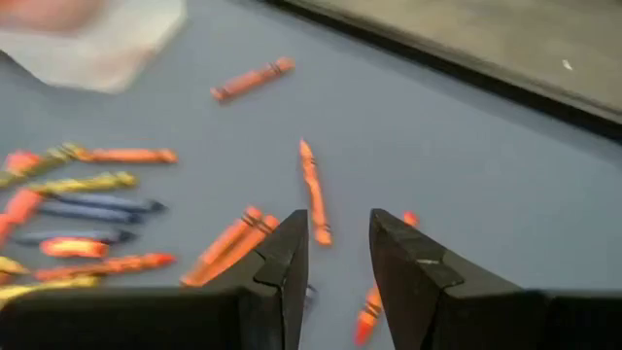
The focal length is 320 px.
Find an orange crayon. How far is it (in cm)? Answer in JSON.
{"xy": [234, 237], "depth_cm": 21.9}
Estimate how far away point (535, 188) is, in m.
0.234
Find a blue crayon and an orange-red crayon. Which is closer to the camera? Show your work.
Blue crayon: at (52, 208), depth ≈ 24.6 cm
Orange-red crayon: at (256, 78), depth ≈ 32.6 cm
Compare the depths: 24.6 < 32.6
Closer: blue crayon
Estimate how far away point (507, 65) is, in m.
0.297
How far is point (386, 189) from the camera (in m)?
0.243
